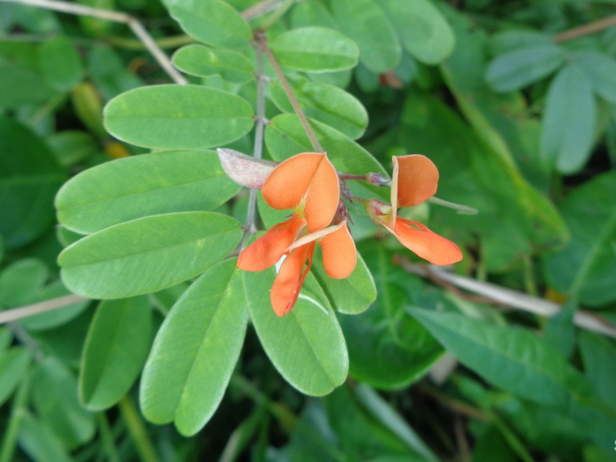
### How wide is the green leaflet at x=148, y=254 from the gripper's point of view, in cm?
0.7 centimetres

### For the log: distance between the green leaflet at x=148, y=254 and the unopened bud at x=246, y=168, in cm?
1.6 centimetres

